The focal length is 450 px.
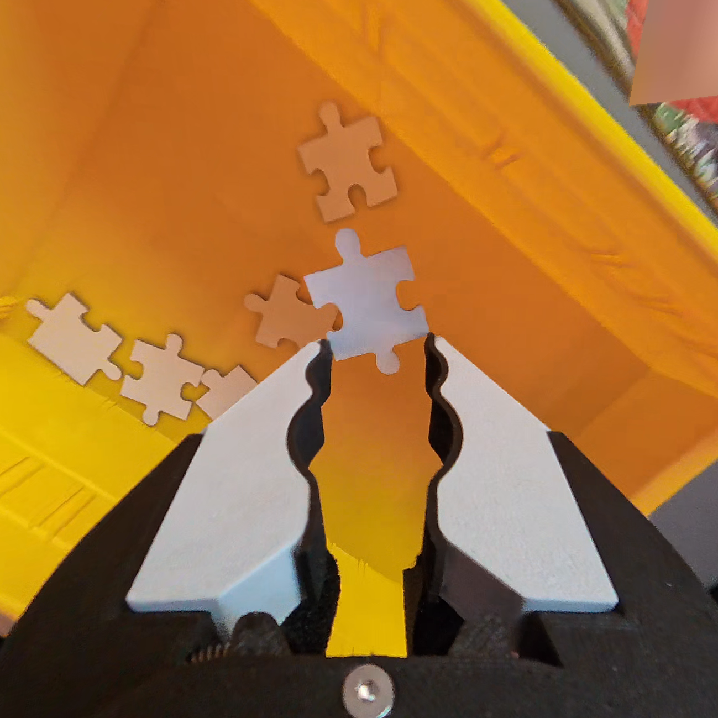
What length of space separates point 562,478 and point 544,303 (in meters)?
0.142

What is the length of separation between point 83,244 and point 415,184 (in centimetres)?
14.9

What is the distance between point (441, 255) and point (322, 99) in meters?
0.079

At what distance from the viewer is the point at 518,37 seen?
0.092 metres

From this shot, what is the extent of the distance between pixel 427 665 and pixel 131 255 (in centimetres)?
20.9

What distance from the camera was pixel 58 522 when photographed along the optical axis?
0.173m

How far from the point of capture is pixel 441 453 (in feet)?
0.353

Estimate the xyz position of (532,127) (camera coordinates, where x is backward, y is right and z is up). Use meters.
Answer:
(-0.109, 0.043, 0.055)

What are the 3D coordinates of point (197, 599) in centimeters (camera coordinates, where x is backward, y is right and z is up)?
(-6.3, -2.3, -3.5)

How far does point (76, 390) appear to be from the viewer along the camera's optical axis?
22.5cm

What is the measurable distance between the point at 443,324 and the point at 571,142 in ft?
0.370

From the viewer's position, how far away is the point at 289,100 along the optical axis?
18.7 cm

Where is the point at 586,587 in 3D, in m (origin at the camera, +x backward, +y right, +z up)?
(-0.061, 0.033, -0.033)

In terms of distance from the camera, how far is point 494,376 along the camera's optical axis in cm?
21.6

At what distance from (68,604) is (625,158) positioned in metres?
0.131

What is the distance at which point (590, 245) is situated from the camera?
0.143 meters

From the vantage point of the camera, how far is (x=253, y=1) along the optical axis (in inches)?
6.94

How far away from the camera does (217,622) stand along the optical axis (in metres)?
0.063
